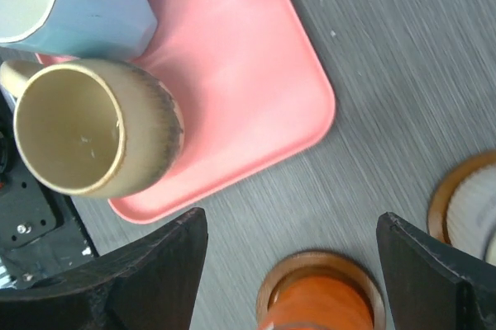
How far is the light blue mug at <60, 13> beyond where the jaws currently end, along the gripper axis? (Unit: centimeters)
11.7 centimeters
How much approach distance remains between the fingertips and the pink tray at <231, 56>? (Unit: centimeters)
17.9 centimeters
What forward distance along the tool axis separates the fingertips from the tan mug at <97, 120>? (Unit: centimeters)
12.5 centimeters
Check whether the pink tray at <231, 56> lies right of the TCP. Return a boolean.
false
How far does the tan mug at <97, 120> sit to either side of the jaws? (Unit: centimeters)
15.1 centimeters to the left
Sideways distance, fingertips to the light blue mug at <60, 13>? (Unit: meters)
0.131 meters to the left
